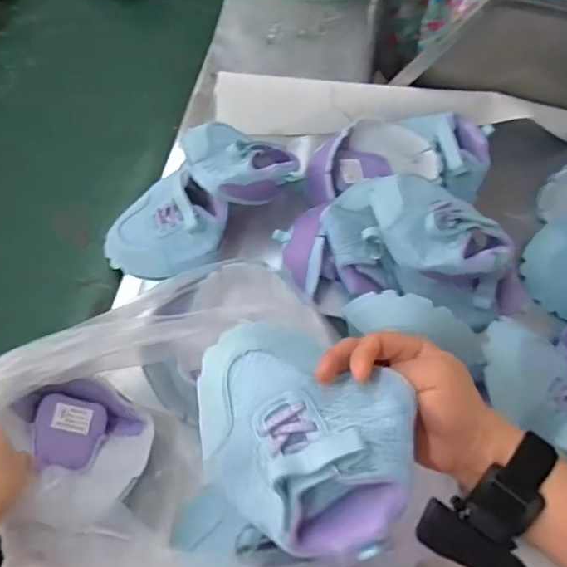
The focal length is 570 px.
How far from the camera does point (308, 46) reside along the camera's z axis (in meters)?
0.870

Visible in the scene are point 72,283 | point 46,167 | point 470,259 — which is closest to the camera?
point 470,259

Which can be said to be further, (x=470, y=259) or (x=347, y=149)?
(x=347, y=149)

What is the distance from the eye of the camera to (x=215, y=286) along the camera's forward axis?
1.956ft

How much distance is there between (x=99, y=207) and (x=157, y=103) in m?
0.192

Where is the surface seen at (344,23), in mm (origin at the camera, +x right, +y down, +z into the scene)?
(98, -418, 895)

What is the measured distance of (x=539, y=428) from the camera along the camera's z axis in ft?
1.812

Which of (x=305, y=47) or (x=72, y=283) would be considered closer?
(x=72, y=283)

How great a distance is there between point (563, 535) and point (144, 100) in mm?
716

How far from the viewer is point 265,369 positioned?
39.4 cm

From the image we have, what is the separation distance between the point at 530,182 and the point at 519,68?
0.159 metres

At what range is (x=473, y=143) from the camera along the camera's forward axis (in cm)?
72.9

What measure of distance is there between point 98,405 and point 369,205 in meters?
0.352

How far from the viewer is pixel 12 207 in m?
0.724

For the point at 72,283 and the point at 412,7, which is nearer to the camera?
the point at 72,283

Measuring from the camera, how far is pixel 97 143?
78.5 centimetres

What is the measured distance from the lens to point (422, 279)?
61.6cm

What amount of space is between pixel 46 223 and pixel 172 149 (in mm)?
197

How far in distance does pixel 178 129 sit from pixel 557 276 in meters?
0.528

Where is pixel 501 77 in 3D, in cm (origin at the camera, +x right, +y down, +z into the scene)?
(30.0, -28.4, 78.7)

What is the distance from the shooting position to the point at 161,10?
0.882m

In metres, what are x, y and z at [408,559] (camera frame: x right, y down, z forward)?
(0.093, 0.207, 0.461)

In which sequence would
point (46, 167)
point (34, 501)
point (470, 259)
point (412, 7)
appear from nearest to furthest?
1. point (34, 501)
2. point (470, 259)
3. point (46, 167)
4. point (412, 7)
